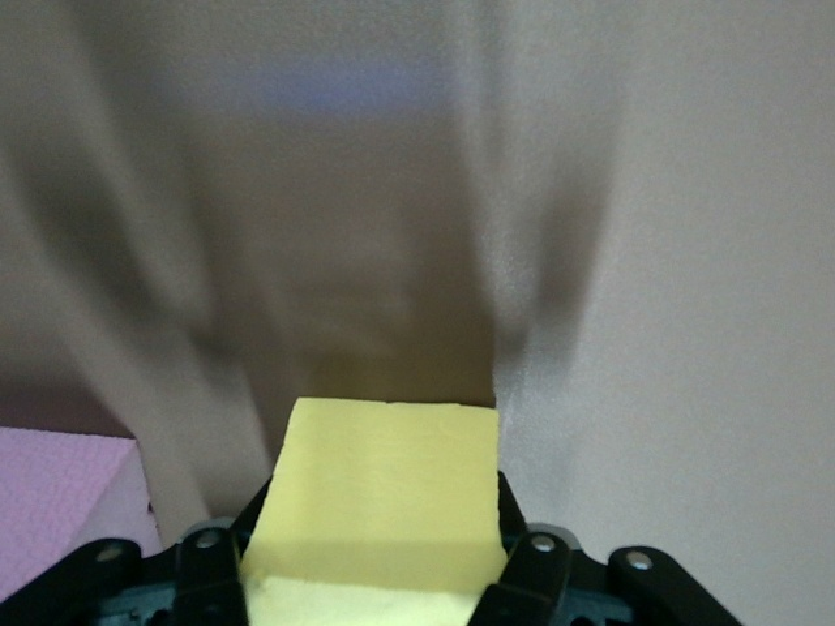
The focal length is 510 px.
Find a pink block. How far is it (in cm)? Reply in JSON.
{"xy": [65, 501], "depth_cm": 14.5}
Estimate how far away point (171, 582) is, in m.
0.104
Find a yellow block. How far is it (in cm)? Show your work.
Location: (385, 496)
Opposite edges: (260, 511), (499, 511)
Size in pixels = 499 − 260 = 239 px
Physical size ≈ 5.7 cm
Distance from the camera = focal length × physical size / size in pixels = 510 × 5.7 / 239 = 12.2 cm
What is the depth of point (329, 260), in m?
0.132
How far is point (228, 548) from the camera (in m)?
0.111
